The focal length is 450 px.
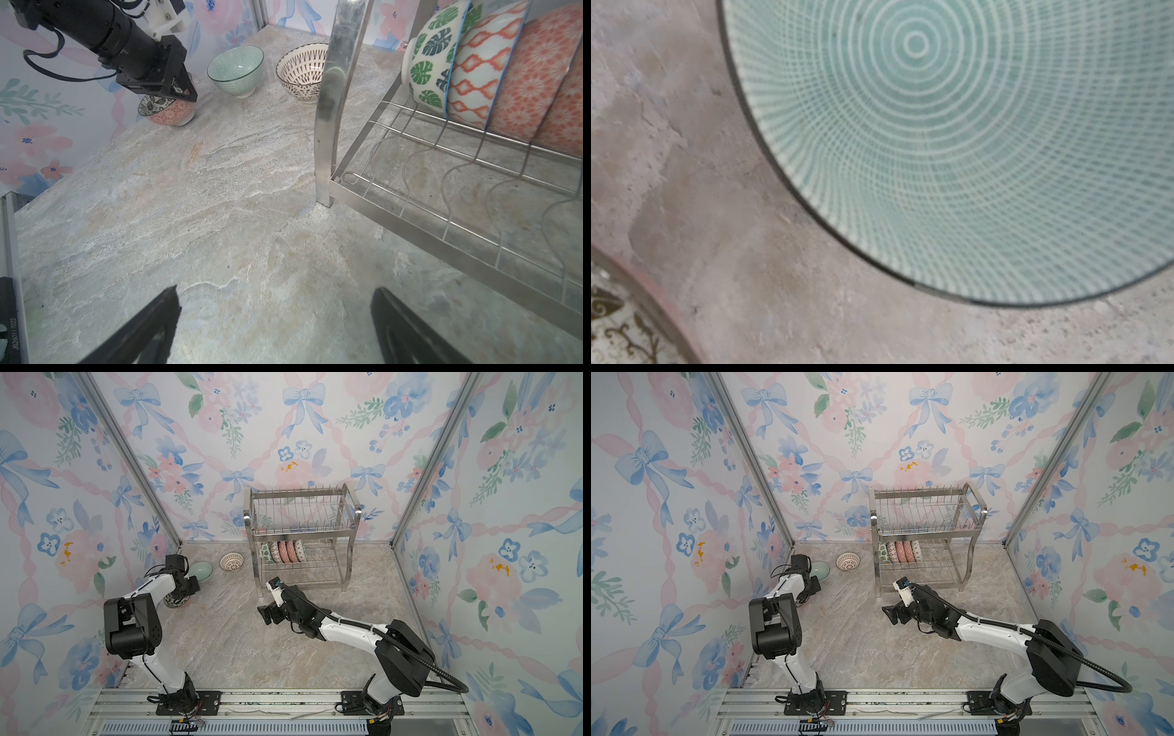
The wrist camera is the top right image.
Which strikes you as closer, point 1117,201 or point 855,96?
point 1117,201

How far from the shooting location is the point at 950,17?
0.141 meters

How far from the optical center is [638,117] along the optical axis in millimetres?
121

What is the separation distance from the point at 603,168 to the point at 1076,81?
130mm

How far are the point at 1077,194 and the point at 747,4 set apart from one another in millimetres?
82

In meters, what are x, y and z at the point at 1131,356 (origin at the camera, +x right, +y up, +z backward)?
(0.074, -0.052, -0.176)

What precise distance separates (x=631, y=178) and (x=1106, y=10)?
130 millimetres

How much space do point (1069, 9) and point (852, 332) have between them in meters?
0.101

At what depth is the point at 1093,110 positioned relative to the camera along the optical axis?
129 millimetres

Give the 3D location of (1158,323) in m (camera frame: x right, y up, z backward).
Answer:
(0.083, -0.043, -0.179)

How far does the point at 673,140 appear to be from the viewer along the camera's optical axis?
125 mm

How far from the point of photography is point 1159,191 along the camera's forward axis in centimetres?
11.2

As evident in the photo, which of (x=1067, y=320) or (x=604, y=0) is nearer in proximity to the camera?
(x=604, y=0)

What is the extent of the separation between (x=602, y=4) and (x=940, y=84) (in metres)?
0.102

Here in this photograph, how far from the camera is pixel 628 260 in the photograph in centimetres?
12.1

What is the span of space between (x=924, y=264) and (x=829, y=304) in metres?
0.060

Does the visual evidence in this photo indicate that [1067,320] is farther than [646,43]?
Yes

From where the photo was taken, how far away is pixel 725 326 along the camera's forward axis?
131 millimetres

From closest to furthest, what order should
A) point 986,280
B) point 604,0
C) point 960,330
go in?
point 986,280, point 604,0, point 960,330

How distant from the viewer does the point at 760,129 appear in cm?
7.7

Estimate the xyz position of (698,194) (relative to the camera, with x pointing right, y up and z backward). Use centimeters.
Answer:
(-5.5, -0.3, -12.8)

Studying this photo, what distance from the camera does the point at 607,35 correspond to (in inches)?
4.64

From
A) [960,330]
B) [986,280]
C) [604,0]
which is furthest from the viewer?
[960,330]
